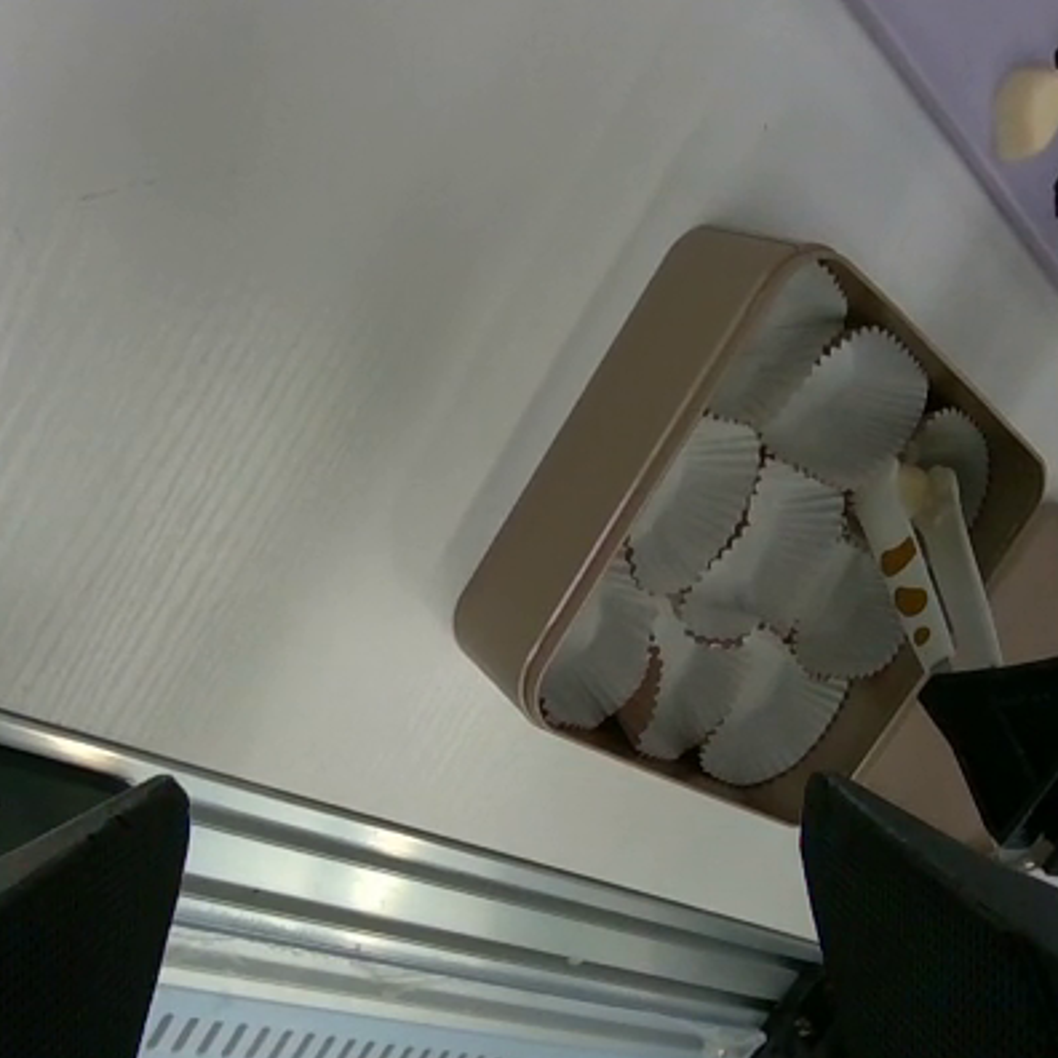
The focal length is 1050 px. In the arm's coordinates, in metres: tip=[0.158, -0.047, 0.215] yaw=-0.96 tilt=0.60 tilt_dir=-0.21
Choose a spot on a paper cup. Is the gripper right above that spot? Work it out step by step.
Paper cup: pixel (695, 514)
Spot straight below the gripper: (178, 404)
Gap right in the image: about 0.171 m
Gap up in the image: about -0.056 m
Image right, in the arm's axes = (cos(yaw), sin(yaw)) = (cos(-0.96), sin(-0.96)) = (0.574, -0.819)
Image up, in the arm's axes = (-sin(yaw), cos(yaw)) = (0.819, 0.574)
Move = gap right * image right + gap up * image up = 0.171 * (0.574, -0.819) + (-0.056) * (0.819, 0.574) = (0.052, -0.172) m
Goal = tip + move = (0.158, -0.047) + (0.052, -0.172) = (0.210, -0.219) m
Length of the move = sqrt(0.052^2 + (-0.172)^2) = 0.180 m
Lined up (within 0.02 m)? 0.180 >= 0.02, so no
